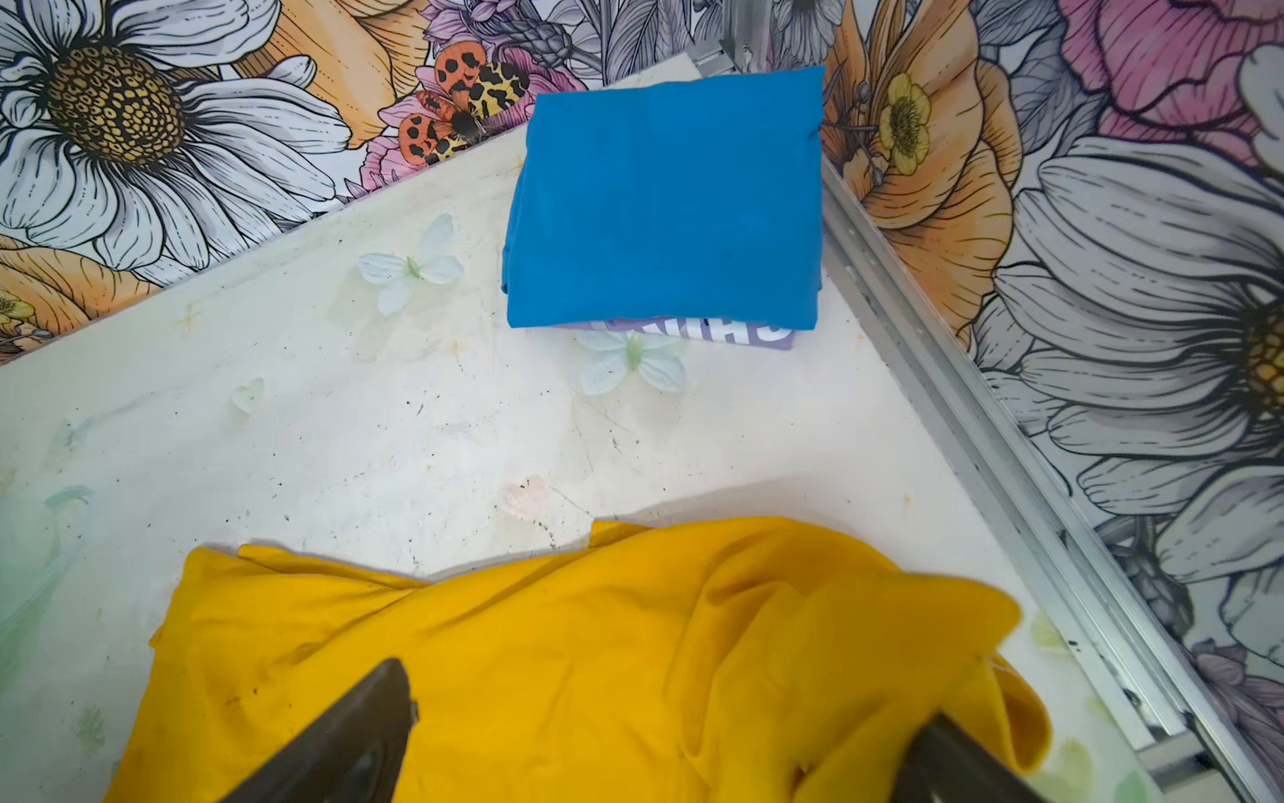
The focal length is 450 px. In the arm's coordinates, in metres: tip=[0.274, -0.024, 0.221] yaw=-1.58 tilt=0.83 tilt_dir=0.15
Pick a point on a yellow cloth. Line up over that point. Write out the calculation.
Yellow cloth: at (649, 634)
Where the gripper would land: (681, 627)
Error right in the picture ≈ -0.021 m
Error up in the picture ≈ -0.004 m
Picture right, in the arm's axes = (cos(yaw), sin(yaw)) = (cos(-1.58), sin(-1.58)) = (-0.009, -1.000)
Picture up, in the arm's axes = (-sin(yaw), cos(yaw)) = (1.000, -0.009)
Move = error right * picture right + error up * picture up = -0.021 * (-0.009, -1.000) + (-0.004) * (1.000, -0.009) = (-0.004, 0.021) m
Goal = tip + move = (0.274, -0.024) + (-0.004, 0.021) = (0.270, -0.003) m
Distance to move = sqrt((-0.004)^2 + 0.021^2) = 0.021 m
Lined up before the move (within 0.02 m)? 0.021 >= 0.02, so no
